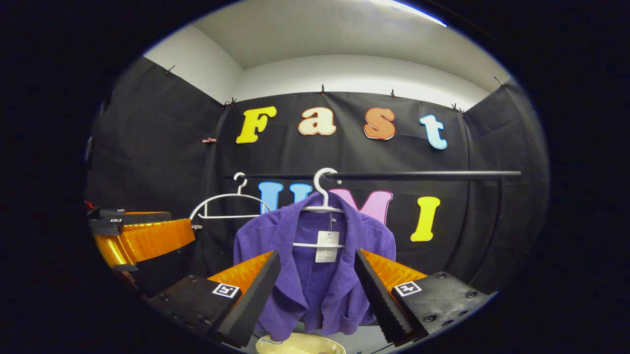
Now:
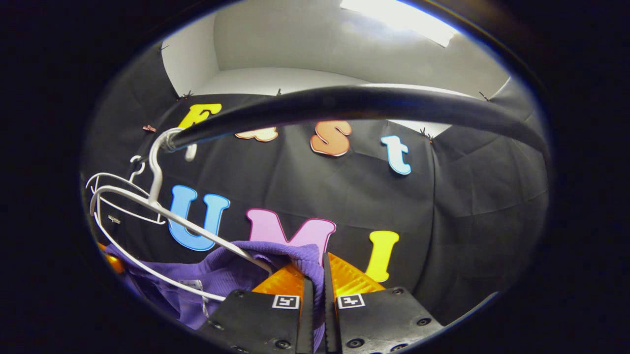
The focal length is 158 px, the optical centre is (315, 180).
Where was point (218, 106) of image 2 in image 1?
[273, 109]
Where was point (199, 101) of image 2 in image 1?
[249, 106]
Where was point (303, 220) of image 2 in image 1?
[369, 192]
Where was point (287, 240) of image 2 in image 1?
[359, 209]
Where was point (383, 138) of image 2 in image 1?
[421, 119]
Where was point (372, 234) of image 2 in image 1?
[419, 199]
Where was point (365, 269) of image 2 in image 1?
[414, 230]
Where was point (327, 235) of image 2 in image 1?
[386, 202]
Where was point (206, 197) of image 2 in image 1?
[292, 187]
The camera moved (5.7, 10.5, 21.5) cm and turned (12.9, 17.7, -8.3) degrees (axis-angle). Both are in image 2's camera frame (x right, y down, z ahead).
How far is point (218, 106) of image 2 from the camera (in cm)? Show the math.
Same point in image 1: (273, 109)
Lens distortion: too large to triangulate
Estimated depth ≈ 71.5 cm
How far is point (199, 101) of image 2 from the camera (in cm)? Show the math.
Same point in image 1: (249, 106)
Lens distortion: too large to triangulate
Estimated depth ≈ 70.3 cm
